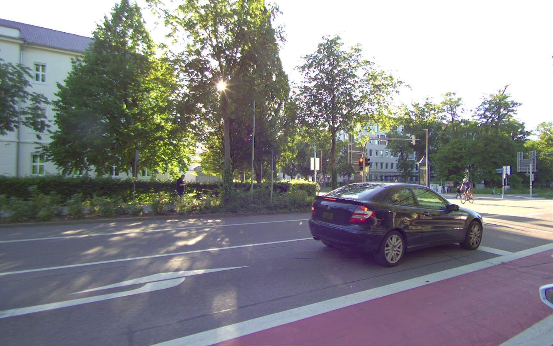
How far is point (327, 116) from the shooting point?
14.6 metres

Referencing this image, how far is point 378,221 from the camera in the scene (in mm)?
4684

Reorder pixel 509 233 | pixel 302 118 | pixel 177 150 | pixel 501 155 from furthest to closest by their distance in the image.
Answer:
pixel 501 155 > pixel 177 150 > pixel 302 118 > pixel 509 233

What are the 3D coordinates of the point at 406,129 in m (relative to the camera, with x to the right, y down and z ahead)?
(29.73, -10.17, 65.95)

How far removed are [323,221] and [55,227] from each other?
8.19 meters

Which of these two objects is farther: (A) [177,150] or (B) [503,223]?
(A) [177,150]

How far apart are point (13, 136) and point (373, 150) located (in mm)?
71339

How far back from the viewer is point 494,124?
46.8m

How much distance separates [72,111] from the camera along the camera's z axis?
16776 mm

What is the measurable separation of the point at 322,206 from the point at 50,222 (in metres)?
9.72

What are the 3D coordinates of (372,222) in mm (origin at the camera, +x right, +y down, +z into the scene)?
(1546, 744, 4679)

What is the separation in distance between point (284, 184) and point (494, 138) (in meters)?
42.0

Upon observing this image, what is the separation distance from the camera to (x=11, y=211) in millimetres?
9399

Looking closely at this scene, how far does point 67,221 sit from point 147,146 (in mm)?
8229

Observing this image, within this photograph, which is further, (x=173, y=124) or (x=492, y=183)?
(x=492, y=183)

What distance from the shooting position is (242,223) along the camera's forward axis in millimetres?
9386

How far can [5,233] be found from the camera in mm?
7453

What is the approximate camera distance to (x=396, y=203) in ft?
17.0

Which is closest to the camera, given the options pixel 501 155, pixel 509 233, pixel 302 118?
pixel 509 233

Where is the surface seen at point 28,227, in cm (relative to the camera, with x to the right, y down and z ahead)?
(-744, 151, 845)

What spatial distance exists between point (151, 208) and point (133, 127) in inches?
284

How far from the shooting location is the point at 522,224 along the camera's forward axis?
9514mm

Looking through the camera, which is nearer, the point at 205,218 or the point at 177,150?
the point at 205,218
